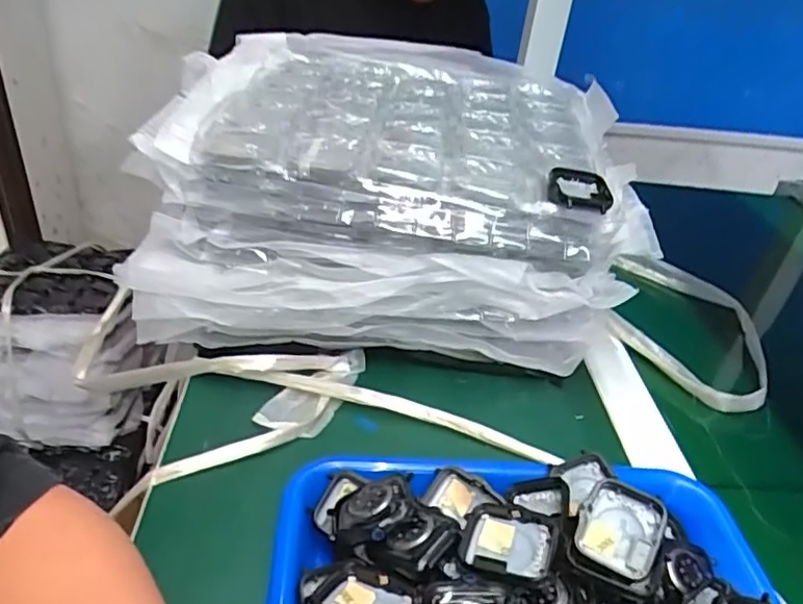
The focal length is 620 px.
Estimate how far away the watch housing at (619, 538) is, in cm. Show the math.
Endpoints: (628, 485), (609, 583)
Actual size: about 4.9 cm
Apparent size = sqrt((628 - 609)^2 + (583 - 485)^2) = 100 px
Depth = focal length * actual size / apparent size = 620 * 4.9 / 100 = 30.4 cm
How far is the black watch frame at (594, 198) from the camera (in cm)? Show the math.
Endpoints: (547, 186), (613, 197)
Actual size: about 4.4 cm
Apparent size = sqrt((613 - 547)^2 + (197 - 186)^2) = 67 px
Depth = focal length * actual size / apparent size = 620 * 4.4 / 67 = 40.7 cm
